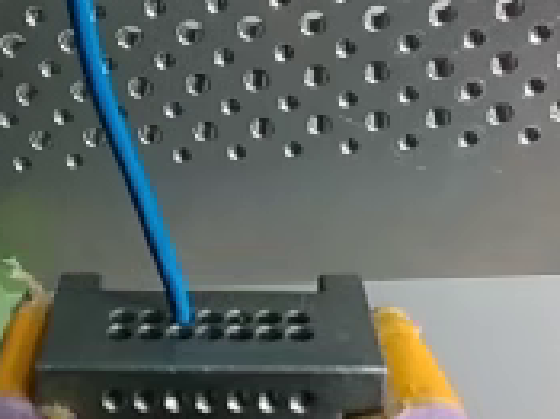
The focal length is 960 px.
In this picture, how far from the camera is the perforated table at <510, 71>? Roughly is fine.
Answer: Roughly 0.32 m.
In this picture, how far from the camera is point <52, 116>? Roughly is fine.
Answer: Roughly 0.33 m.
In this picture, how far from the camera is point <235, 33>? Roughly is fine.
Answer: Roughly 0.31 m.
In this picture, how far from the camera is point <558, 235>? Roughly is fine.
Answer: Roughly 0.37 m.
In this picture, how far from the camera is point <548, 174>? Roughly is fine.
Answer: Roughly 0.35 m.
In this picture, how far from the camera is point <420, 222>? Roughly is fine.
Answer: Roughly 0.36 m.
